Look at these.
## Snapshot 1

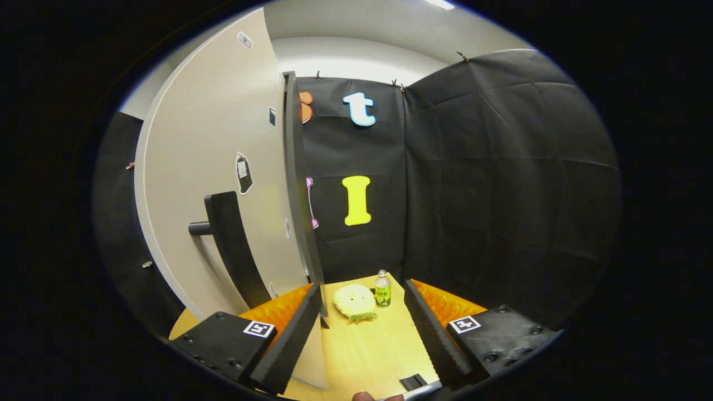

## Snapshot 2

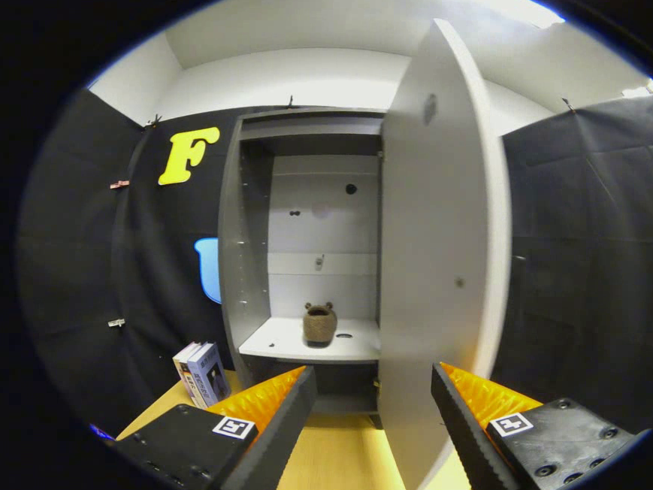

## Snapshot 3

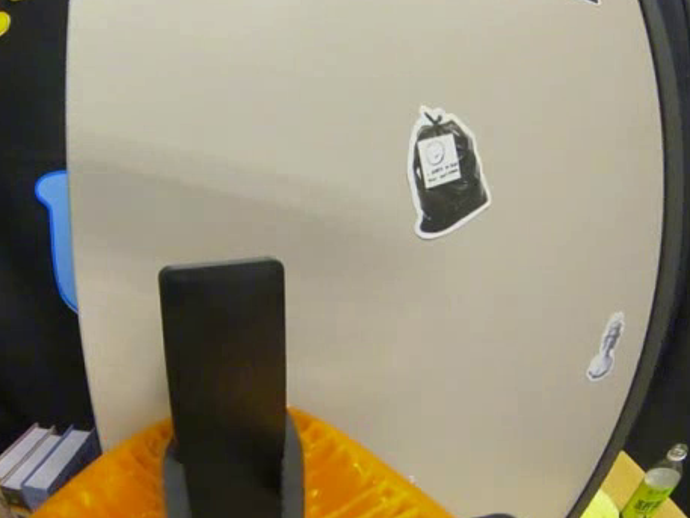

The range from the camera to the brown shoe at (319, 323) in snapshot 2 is 528 millimetres.
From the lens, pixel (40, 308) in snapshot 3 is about 676 millimetres away.
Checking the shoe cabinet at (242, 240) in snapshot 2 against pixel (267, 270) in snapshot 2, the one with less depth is the shoe cabinet at (242, 240) in snapshot 2.
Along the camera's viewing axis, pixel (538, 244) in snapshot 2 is 712 millimetres out.
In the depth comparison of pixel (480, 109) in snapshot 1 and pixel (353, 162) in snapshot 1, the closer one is pixel (480, 109) in snapshot 1.
